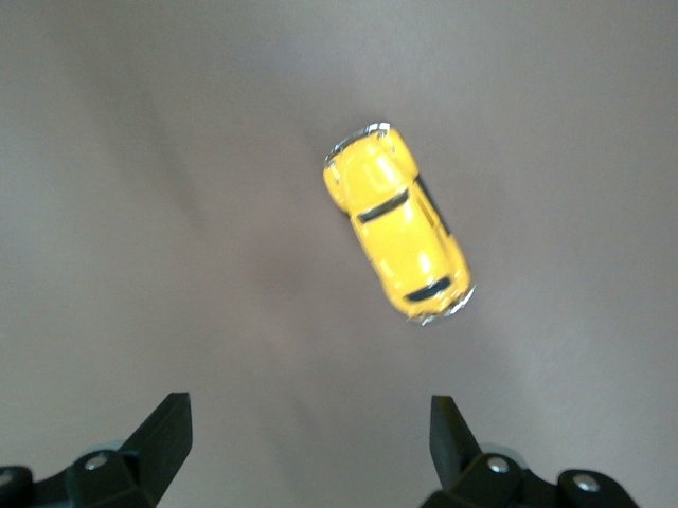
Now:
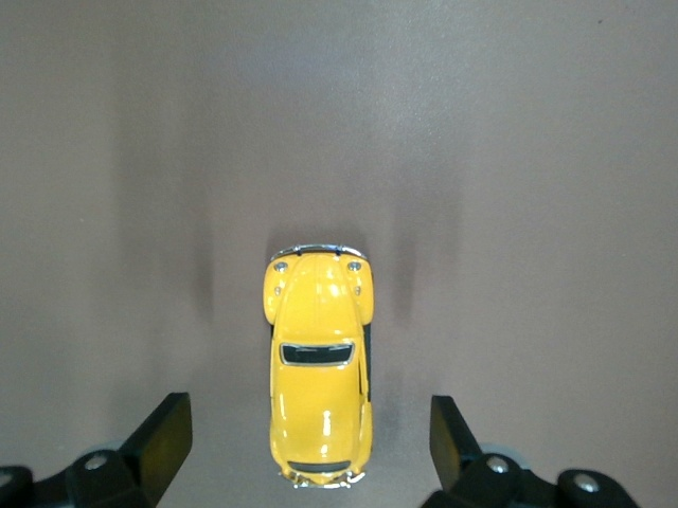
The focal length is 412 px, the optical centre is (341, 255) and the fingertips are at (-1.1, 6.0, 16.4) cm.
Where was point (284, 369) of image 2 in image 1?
[367, 230]
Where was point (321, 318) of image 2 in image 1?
[377, 184]
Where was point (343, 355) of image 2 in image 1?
[403, 198]
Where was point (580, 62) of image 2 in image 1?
out of view
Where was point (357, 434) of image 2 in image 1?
[445, 252]
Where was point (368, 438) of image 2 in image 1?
[459, 259]
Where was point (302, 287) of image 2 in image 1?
[353, 171]
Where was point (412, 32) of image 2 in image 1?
out of view
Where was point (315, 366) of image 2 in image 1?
[386, 214]
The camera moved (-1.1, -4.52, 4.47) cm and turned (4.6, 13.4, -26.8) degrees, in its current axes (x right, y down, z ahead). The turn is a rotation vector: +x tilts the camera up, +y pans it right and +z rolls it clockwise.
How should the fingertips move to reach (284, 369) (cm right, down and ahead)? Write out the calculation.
Match in image 1: (367, 230)
Lens distortion: small
Without the rotation = (367, 230) rotated by (-4.6, -13.4, 26.8) degrees = (274, 254)
Shift in y = 254 - 369 = -115 px
Pixels from centre = 254 - 255 = -1 px
Depth = (focal length * move down - pixels from centre * move ahead) / shift = (412 * (-4.52) - (-1) * 4.47) / (-115) = (-1862.24 - (-4.47)) / (-115) = -1857.77 / (-115) = 16.2 cm
Right of the camera = (x - centre x) * depth / focal length = (284 - 341) * 16.2 / 412 = -2.2 cm
Down from the camera = (y - centre y) * depth / focal length = (369 - 255) * 16.2 / 412 = 4.5 cm
From the fingertips = (right, down, depth) - fingertips = (-2.2, 4.5, 16.2) - (-1.1, 6.0, 16.4) = (-1.1, -1.5, -0.2) cm
Is that point where the fingertips would close? maybe
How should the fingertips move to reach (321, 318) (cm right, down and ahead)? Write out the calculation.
Match in image 1: (377, 184)
Lens distortion: small
Without the rotation = (377, 184) rotated by (-4.6, -13.4, 26.8) degrees = (304, 218)
Shift in y = 218 - 318 = -100 px
Pixels from centre = 218 - 255 = -37 px
Depth = (focal length * move down - pixels from centre * move ahead) / shift = (412 * (-4.52) - (-37) * 4.47) / (-100) = (-1862.24 - (-165.39)) / (-100) = -1696.85 / (-100) = 17.0 cm
Right of the camera = (x - centre x) * depth / focal length = (321 - 341) * 17.0 / 412 = -0.8 cm
Down from the camera = (y - centre y) * depth / focal length = (318 - 255) * 17.0 / 412 = 2.6 cm
From the fingertips = (right, down, depth) - fingertips = (-0.8, 2.6, 17.0) - (-1.1, 6.0, 16.4) = (0.3, -3.4, 0.6) cm
Is that point where the fingertips would close? no
